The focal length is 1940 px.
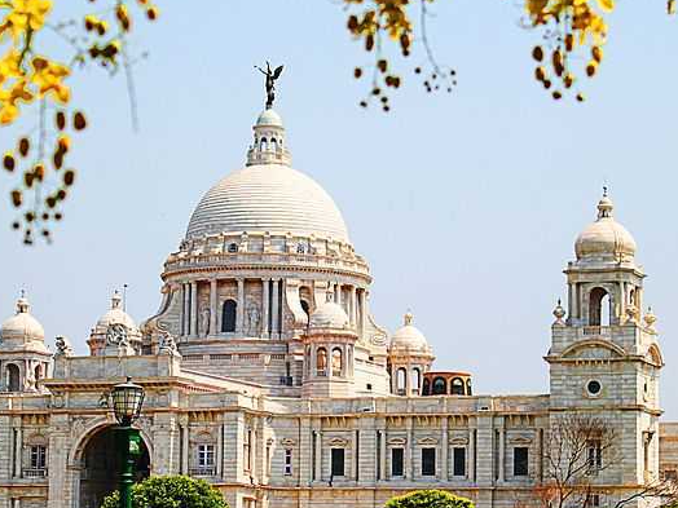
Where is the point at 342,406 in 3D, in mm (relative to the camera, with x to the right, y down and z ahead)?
(130, 6051, 76674)

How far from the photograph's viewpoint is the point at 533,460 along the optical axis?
240 ft

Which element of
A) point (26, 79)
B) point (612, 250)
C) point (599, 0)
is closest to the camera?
point (26, 79)

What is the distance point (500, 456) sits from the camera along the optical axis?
7388cm

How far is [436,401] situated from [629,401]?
8.52 metres

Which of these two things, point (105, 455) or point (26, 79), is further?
point (105, 455)

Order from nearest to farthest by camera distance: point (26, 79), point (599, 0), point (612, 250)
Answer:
point (26, 79) < point (599, 0) < point (612, 250)

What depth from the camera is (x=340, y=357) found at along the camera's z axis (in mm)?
79550

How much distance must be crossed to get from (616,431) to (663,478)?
8.74 ft

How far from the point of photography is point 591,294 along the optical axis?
2790 inches

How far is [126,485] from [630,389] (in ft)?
164

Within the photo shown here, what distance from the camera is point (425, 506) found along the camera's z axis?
58163 mm

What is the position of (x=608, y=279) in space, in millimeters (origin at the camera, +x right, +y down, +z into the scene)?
(9646, 931, 69574)

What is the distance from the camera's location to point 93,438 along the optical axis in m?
76.8

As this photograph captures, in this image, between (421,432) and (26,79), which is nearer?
(26,79)

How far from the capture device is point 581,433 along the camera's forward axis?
70.5 metres

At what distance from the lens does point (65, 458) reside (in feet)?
248

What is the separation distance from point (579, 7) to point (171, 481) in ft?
169

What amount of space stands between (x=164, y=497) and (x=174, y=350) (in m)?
18.9

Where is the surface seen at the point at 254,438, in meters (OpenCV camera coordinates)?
(-3.26, 7.12, 74.30)

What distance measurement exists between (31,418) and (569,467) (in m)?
22.8

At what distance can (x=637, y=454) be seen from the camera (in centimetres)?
6969

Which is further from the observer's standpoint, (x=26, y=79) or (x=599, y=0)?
(x=599, y=0)
